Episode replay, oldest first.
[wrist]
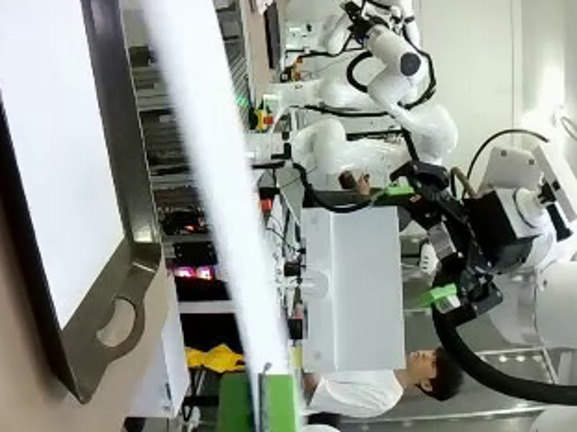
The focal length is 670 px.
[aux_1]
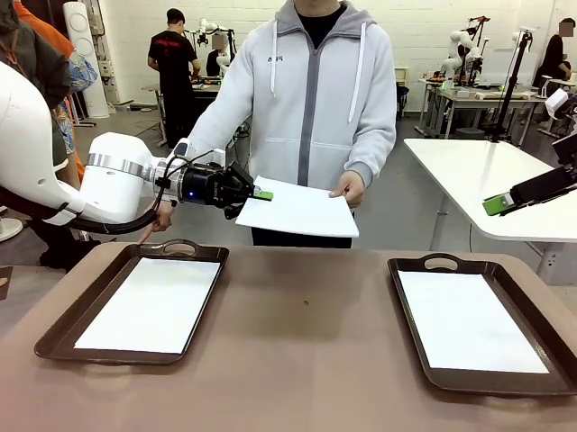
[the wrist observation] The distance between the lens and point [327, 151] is 2.3 m.
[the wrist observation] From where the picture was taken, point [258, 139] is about 2.3 m away.
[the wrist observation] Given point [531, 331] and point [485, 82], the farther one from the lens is point [485, 82].
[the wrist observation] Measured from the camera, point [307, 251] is 2.5 m away.
